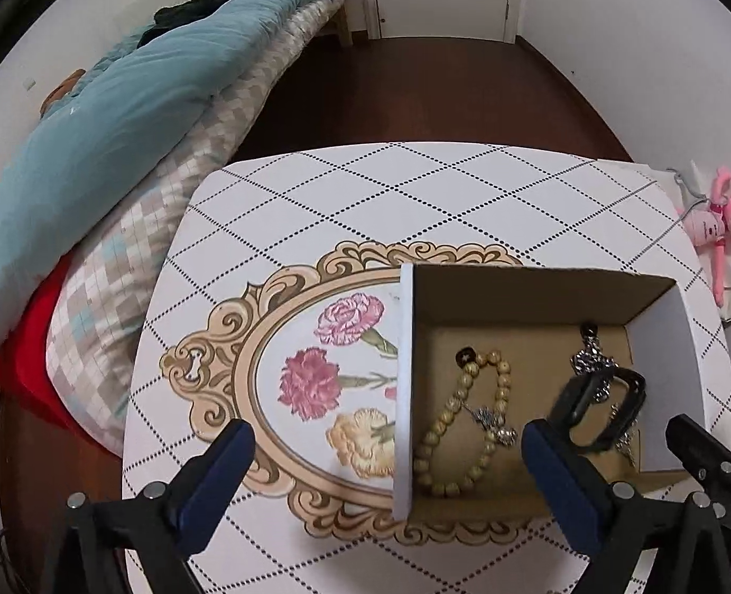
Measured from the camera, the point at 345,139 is 103 cm away.
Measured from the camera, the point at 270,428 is 20 cm away.
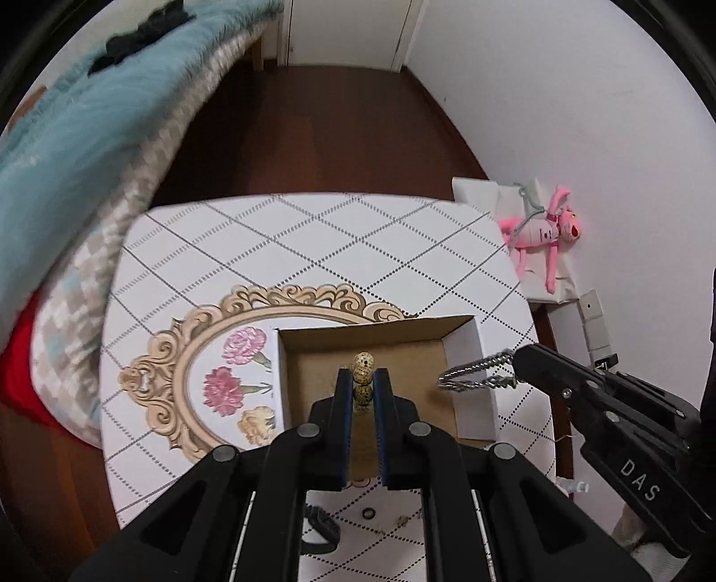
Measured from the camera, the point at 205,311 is 26 cm away.
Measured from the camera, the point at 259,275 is 29 cm away.
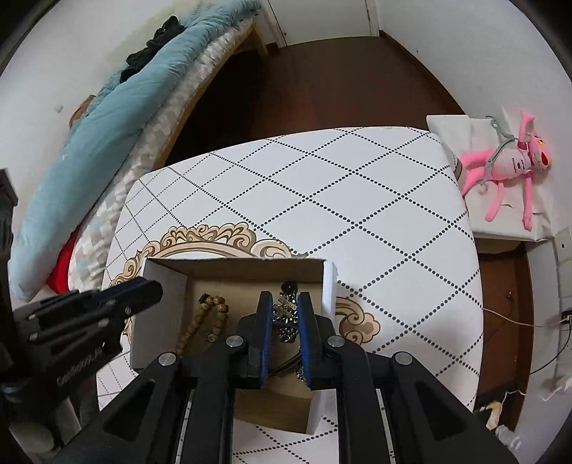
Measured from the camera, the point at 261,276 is 20 cm away.
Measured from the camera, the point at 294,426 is 11 cm away.
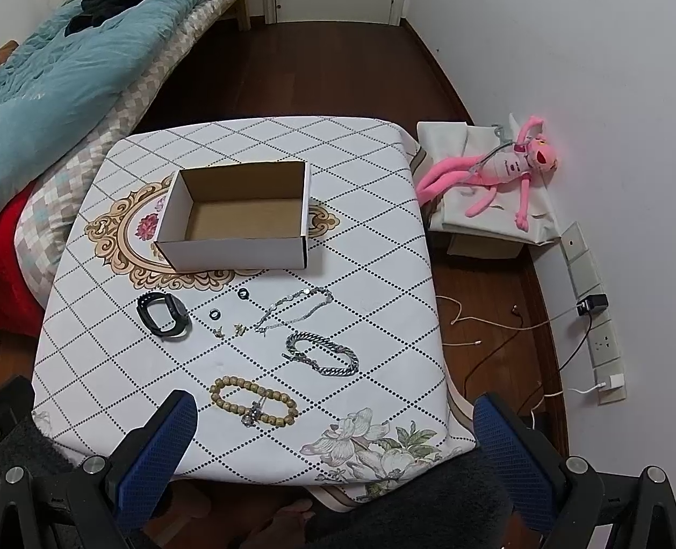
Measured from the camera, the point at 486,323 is 86 cm away.
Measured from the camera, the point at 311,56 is 153 cm away.
